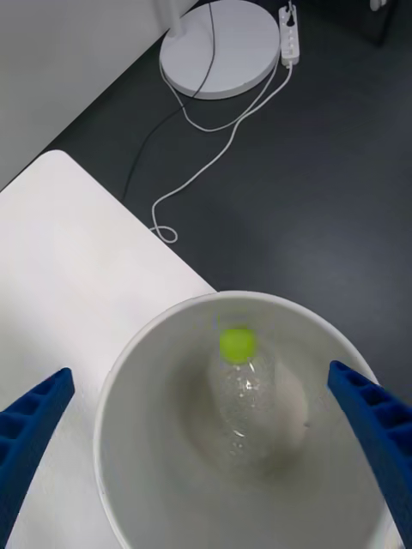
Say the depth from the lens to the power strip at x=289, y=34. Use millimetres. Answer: 1496 millimetres
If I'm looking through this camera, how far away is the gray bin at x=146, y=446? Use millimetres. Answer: 306 millimetres
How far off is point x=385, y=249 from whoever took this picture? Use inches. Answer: 46.4 inches
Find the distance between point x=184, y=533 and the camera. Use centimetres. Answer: 26.5 centimetres
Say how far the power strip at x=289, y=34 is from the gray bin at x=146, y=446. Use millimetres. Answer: 1778 millimetres
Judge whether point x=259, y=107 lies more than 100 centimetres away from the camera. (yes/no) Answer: Yes
